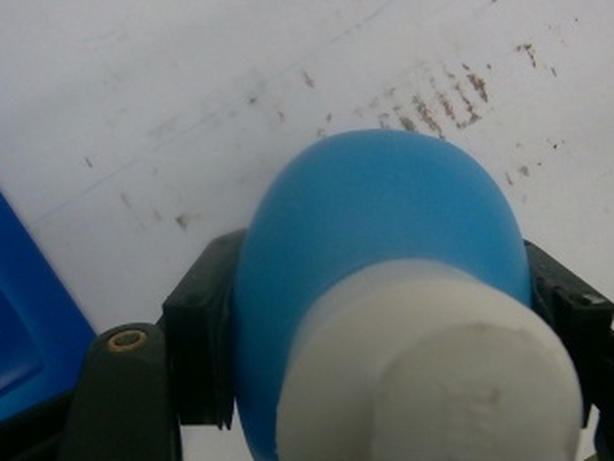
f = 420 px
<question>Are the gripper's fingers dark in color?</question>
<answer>Yes, the gripper's fingers are black.</answer>
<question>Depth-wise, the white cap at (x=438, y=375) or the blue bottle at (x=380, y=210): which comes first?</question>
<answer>white cap</answer>
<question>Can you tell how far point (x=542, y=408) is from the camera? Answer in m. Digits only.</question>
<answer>0.052</answer>
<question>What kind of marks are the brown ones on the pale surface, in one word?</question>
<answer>Smudges</answer>
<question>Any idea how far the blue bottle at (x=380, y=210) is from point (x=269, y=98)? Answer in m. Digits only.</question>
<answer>0.166</answer>
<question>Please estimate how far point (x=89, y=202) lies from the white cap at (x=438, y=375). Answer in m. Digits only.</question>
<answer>0.227</answer>
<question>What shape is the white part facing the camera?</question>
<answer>It is a rounded cylinder with a roughly circular end.</answer>
